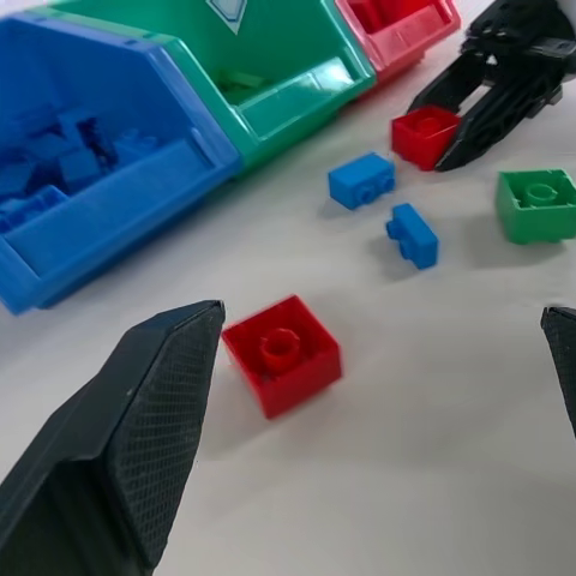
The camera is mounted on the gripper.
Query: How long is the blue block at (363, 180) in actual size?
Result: 3.8 cm
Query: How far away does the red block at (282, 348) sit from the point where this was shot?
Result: 17.6 cm
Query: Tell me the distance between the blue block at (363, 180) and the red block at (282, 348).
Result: 11.7 cm
